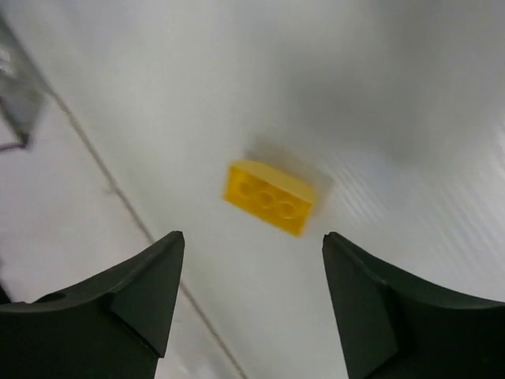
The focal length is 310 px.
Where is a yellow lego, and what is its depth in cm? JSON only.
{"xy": [278, 197], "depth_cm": 20.6}
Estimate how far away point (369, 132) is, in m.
0.18
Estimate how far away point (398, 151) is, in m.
0.18
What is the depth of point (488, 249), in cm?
17.0
